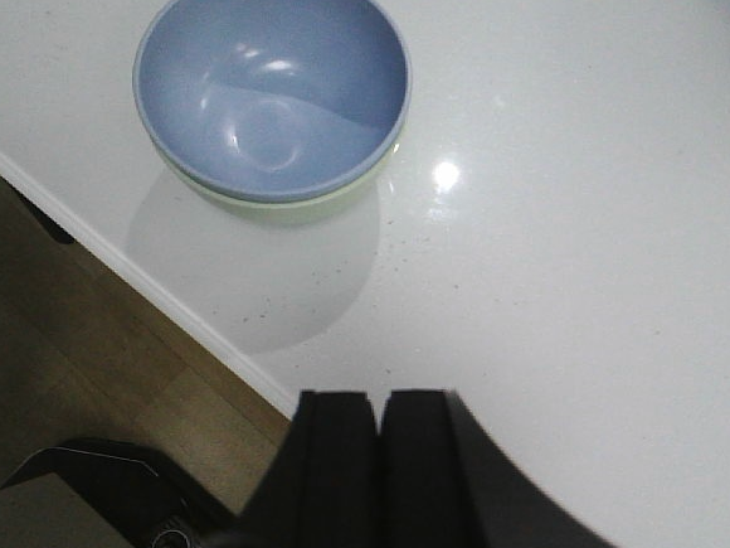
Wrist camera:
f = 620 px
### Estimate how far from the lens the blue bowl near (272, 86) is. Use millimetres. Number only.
361

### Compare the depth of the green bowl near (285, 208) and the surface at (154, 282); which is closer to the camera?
green bowl near (285, 208)

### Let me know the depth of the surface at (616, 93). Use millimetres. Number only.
399

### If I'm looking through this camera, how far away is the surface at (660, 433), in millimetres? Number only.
315

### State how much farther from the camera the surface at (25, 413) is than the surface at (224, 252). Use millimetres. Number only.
702

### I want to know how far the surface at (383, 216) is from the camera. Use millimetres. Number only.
358

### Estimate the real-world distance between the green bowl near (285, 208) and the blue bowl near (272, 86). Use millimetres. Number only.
105

